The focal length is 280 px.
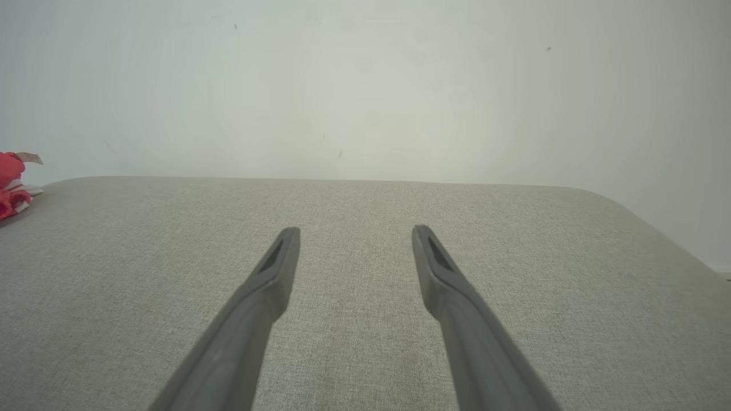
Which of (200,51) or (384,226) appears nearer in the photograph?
(384,226)

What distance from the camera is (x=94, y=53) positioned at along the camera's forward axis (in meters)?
0.568

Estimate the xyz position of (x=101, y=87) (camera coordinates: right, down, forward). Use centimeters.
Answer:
(-60.8, -32.0, 60.3)

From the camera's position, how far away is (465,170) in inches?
23.68

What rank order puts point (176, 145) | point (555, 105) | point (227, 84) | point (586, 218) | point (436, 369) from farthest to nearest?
point (176, 145) → point (227, 84) → point (555, 105) → point (586, 218) → point (436, 369)

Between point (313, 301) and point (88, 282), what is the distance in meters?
0.221

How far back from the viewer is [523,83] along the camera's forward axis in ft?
1.677

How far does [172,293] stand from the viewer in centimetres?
24.0

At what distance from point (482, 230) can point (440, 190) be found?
124 mm

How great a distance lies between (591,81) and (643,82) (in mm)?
94

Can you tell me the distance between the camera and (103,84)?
1.968 ft

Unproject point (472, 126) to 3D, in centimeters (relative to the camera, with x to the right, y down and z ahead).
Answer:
(21.1, -20.3, 55.8)

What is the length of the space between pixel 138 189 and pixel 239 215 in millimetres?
236

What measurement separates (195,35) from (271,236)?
51.0 cm

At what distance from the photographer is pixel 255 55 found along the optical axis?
541 mm

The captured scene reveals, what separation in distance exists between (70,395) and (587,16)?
2.612 ft

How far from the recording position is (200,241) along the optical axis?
0.988 ft

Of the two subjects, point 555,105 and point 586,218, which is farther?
point 555,105

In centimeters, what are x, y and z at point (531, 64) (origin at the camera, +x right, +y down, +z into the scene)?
(30.0, -29.5, 49.5)

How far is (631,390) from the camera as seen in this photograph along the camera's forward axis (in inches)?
6.67

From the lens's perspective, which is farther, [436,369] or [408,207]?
[408,207]

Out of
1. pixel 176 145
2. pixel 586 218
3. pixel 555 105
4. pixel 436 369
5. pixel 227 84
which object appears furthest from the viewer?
pixel 176 145

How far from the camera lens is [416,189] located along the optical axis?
42.5cm
